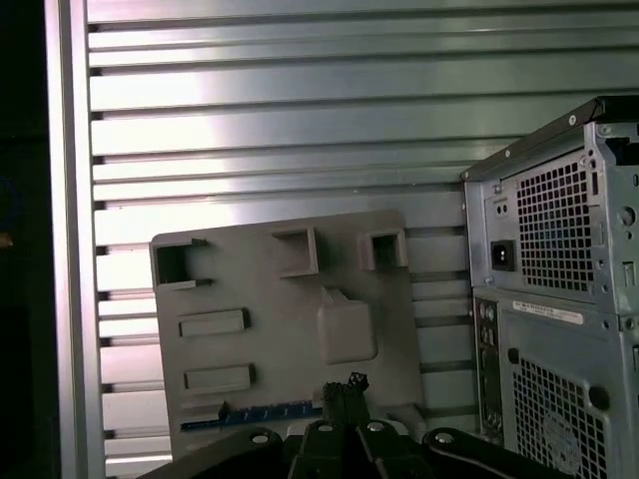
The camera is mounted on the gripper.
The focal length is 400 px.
Tell me the distance between the camera and the surface at x=177, y=189. -> The camera is 34 cm from the surface at x=177, y=189.
Need depth of the surface at x=215, y=224 from the camera. -> Close to 34 cm.
For this image, determine the depth of the surface at x=126, y=191. -> 34 cm or so.
Say the depth of the surface at x=136, y=396. -> 34 cm, roughly.
Would the surface at x=457, y=226 be more than 20 cm from the camera in this shot? -> yes
Say the depth of the surface at x=346, y=234. -> 34 cm.
In three-dimensional space, how far apart are the surface at x=70, y=305 and the surface at x=346, y=234? -> Just about 24 cm.
